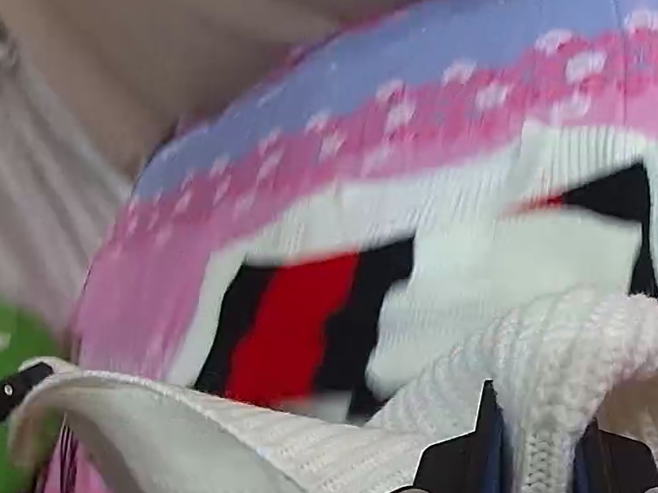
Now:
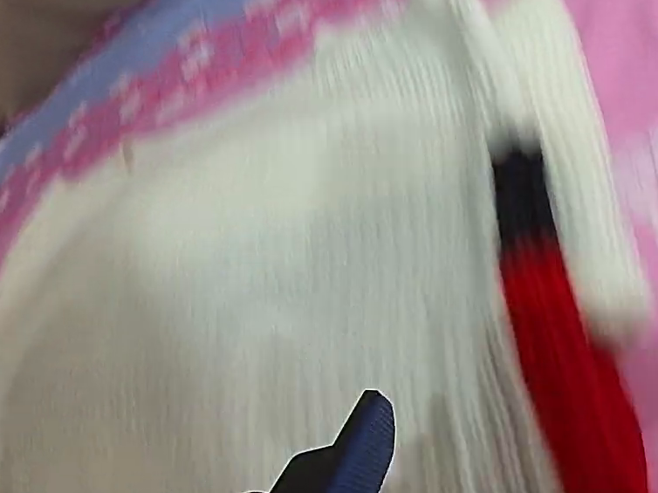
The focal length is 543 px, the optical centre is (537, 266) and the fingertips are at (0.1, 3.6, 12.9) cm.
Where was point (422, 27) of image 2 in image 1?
[614, 135]
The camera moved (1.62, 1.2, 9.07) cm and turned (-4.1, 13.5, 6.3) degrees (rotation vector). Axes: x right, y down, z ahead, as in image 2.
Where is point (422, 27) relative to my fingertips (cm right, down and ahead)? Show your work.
Match in image 1: (614, 135)
Lens distortion: too large to triangulate
Depth ≈ 27.9 cm
Right of the camera ≈ -6.5 cm
Down from the camera ≈ -13.4 cm
From the fingertips = (right, down, depth) − fingertips = (-6.5, -13.4, 27.9) − (0.1, 3.6, 12.9) = (-6.6, -17.0, 15.0) cm
Between the fingers? no
